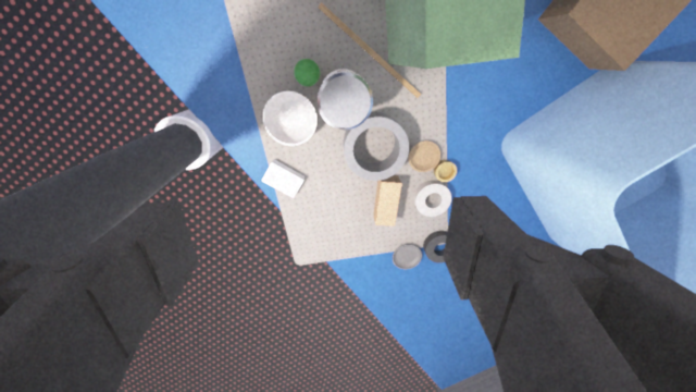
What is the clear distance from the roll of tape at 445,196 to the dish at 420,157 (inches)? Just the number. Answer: 0.9
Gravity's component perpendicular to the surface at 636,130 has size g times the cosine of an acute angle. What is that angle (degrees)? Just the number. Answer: 90
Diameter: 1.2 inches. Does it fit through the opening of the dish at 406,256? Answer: Yes
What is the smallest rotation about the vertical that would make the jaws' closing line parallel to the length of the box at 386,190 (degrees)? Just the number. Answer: 84
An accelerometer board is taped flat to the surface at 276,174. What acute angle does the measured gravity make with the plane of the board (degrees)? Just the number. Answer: 89
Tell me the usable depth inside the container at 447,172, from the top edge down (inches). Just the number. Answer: 0.5
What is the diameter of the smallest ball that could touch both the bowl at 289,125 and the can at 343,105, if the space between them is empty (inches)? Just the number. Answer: 0.5
